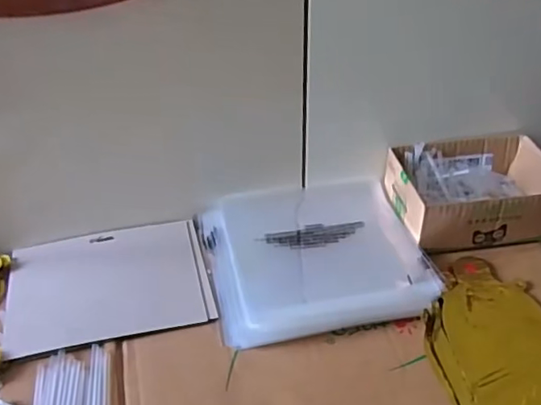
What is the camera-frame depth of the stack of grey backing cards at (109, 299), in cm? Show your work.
Edge pixels: (3, 307), (205, 267)
Real span parallel to the image plane ≈ 21.9 cm
Apparent span = √((205 − 3)² + (307 − 267)²) = 206 px
Focal length ≈ 560 px
Depth = focal length × real span / apparent span = 560 × 21.9 / 206 = 59.5 cm
